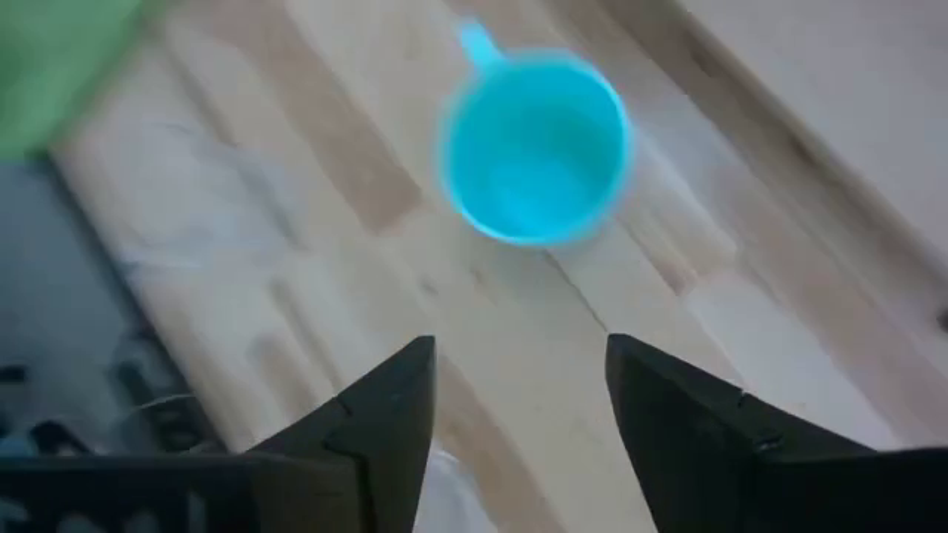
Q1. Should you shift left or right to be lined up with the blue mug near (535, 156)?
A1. I'm going with right.

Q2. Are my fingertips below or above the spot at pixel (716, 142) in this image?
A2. The fingertips appear below the spot at pixel (716, 142) in the image.

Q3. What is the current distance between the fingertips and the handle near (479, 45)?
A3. Around 26.3cm, I'd say.

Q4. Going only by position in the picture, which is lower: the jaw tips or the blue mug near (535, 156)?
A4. In the picture, the jaw tips appear lower than the blue mug near (535, 156).

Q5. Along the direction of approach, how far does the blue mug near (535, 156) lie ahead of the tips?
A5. Still 20.1cm.

